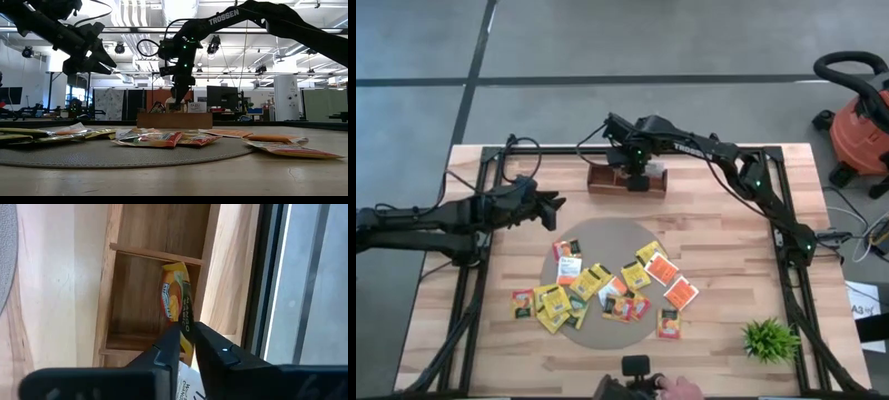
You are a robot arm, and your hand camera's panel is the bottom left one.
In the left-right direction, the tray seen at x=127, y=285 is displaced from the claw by 2.1 inches to the left.
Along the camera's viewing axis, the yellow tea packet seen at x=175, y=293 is 5.0 inches out.
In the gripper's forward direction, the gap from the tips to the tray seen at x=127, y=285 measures 2.8 inches.
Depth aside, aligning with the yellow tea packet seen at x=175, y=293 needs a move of 0.3 inches to the left and 0.6 inches up.
